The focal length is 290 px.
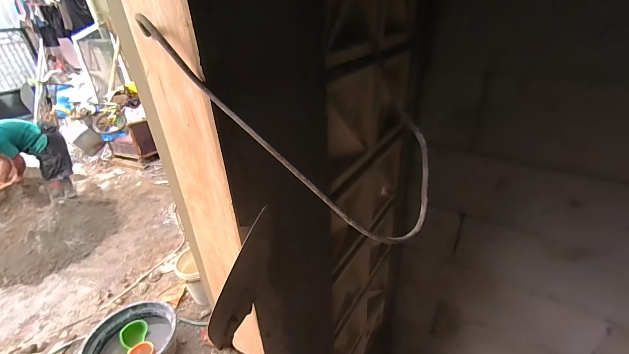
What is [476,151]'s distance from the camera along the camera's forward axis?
78.7 cm

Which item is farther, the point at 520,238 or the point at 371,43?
the point at 520,238

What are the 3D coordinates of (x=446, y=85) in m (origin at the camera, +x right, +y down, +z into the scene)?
(0.343, -0.238, 0.764)

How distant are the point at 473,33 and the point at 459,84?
118mm

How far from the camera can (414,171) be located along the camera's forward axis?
35.56 inches

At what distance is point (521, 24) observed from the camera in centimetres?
63.9

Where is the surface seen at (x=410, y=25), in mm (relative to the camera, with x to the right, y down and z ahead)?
(215, -337, 653)

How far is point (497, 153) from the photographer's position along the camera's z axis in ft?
2.48

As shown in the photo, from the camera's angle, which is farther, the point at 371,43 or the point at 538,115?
the point at 538,115

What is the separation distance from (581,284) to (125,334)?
226.8 centimetres

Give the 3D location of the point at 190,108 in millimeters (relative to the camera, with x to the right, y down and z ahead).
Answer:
(-116, -64, 277)

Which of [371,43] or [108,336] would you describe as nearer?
[371,43]

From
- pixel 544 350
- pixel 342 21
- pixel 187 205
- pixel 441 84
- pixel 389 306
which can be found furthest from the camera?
pixel 389 306

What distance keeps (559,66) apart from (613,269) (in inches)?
20.19

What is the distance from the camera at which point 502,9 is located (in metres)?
0.64

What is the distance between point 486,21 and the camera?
0.67m

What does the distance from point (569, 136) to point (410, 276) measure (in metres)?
0.67

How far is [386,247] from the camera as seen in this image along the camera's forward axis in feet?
3.18

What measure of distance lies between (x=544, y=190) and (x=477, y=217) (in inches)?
7.12

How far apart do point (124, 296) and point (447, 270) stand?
2492mm

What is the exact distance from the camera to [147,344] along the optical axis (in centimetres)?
183.9

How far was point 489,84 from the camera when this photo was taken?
0.72m

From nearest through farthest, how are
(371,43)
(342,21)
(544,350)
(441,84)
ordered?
1. (342,21)
2. (371,43)
3. (441,84)
4. (544,350)
